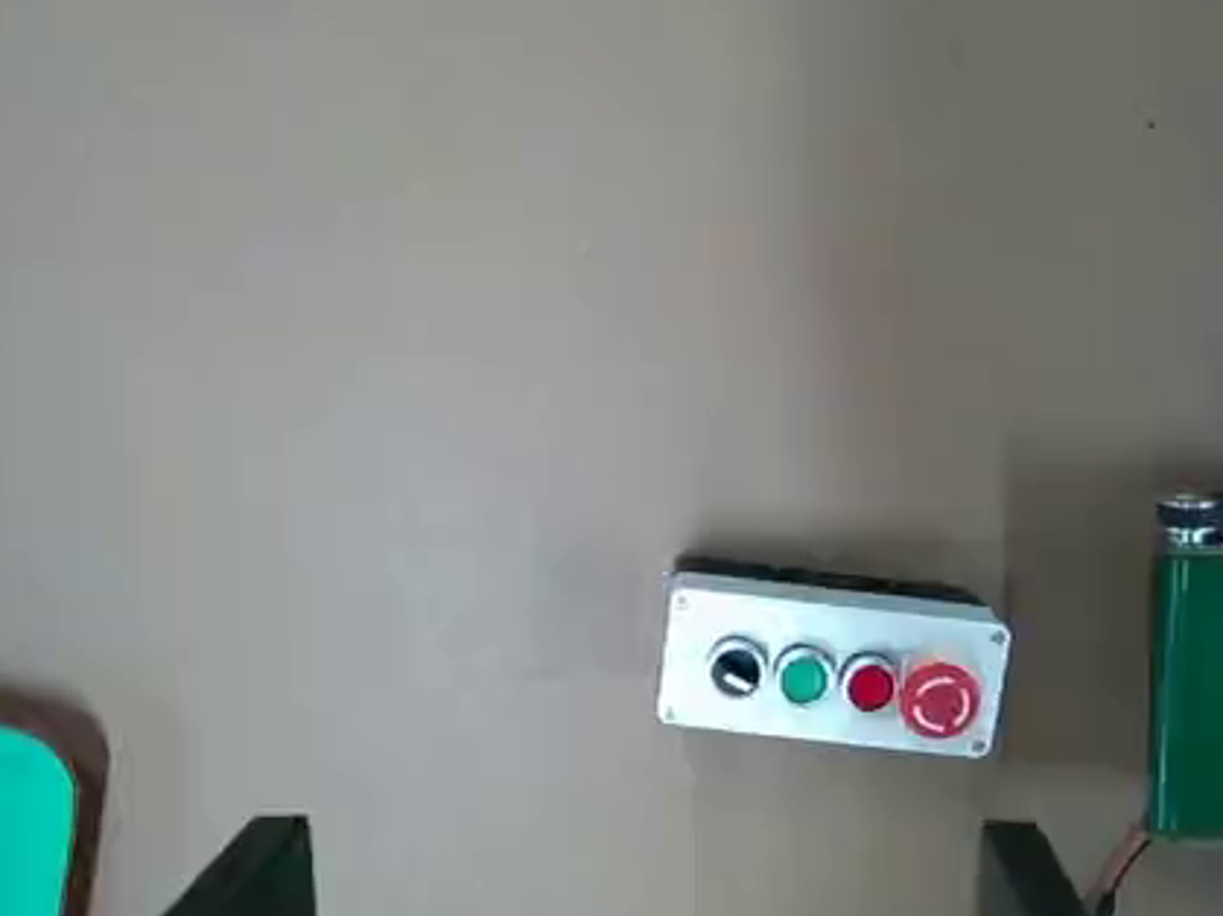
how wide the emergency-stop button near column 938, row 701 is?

0.039 meters

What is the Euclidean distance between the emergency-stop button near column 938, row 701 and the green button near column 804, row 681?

0.065 meters

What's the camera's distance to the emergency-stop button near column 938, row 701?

0.549 meters

